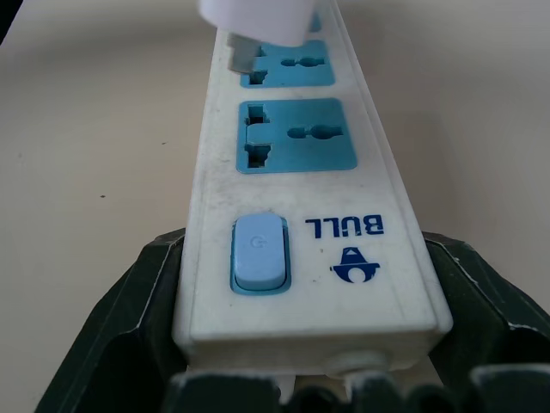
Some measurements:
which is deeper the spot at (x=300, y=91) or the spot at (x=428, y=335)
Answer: The spot at (x=300, y=91)
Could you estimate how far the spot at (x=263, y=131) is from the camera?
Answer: 9.5 centimetres
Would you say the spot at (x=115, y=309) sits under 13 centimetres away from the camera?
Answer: Yes
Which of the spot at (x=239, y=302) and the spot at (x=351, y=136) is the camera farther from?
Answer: The spot at (x=351, y=136)
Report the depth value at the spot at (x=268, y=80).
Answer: 11.0 centimetres
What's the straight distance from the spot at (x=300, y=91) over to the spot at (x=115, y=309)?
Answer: 7.9 centimetres
